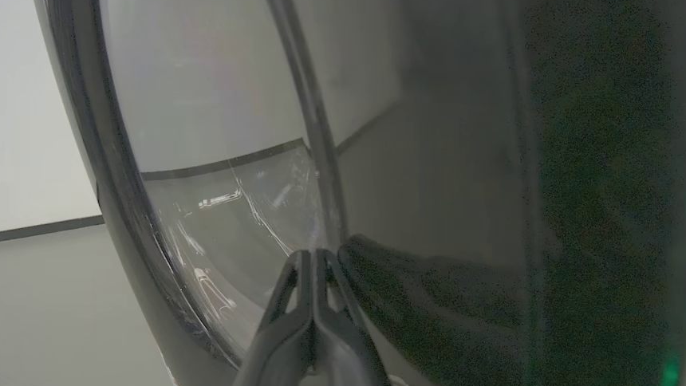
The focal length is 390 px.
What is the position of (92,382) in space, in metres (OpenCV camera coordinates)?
(-0.473, 0.360, 0.676)

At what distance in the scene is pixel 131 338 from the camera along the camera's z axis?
2.567 ft

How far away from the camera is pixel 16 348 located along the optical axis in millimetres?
780

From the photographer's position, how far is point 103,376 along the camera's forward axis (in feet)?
2.263

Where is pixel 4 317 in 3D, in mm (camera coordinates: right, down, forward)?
(-879, 324, 901)

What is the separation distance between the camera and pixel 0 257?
3.933 ft

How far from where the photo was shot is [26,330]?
33.00 inches

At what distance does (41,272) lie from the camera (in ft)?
3.654

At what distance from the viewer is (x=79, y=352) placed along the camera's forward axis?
2.471ft

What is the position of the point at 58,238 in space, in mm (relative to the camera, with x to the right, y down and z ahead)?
(-1093, 178, 1377)

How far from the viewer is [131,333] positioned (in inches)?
31.55

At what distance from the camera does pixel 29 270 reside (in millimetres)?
1129
